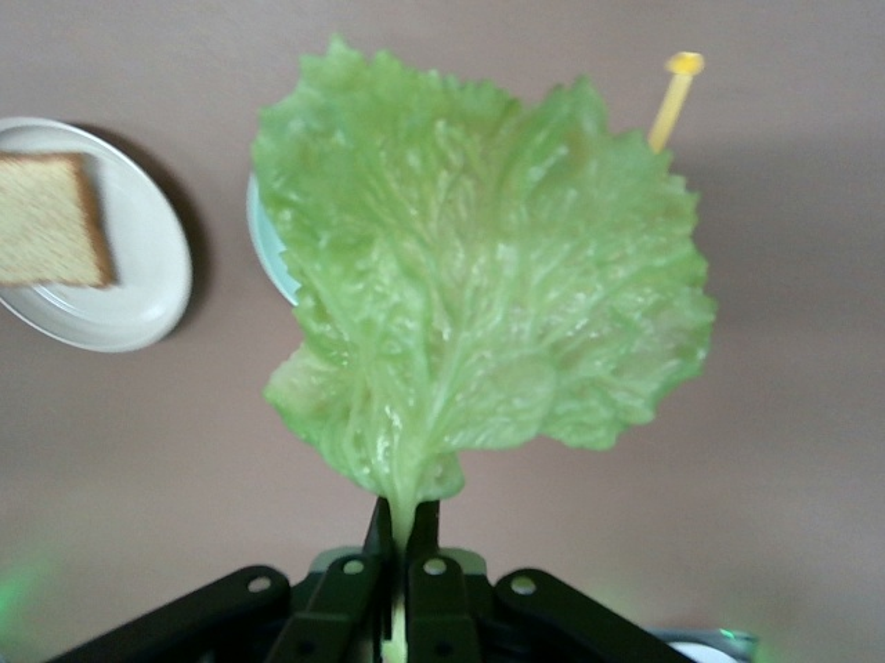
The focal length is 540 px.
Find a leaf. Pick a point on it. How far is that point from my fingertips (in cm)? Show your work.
Where the fingertips would meet: at (411, 528), depth ~ 16.4 cm
Leaf: at (483, 276), depth ~ 13.1 cm
Forward = object depth - fingertip depth = 13.1 - 16.4 = -3.3 cm
Right of the fingertips ~ 2.0 cm
Down from the fingertips ~ -7.4 cm
Total distance = sqrt(forward**2 + right**2 + down**2) = sqrt((-3.3)**2 + 2.0**2 + (-7.4)**2) = 8.3 cm
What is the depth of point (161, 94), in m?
0.411
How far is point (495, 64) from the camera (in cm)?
38.3
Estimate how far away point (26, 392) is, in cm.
55.3
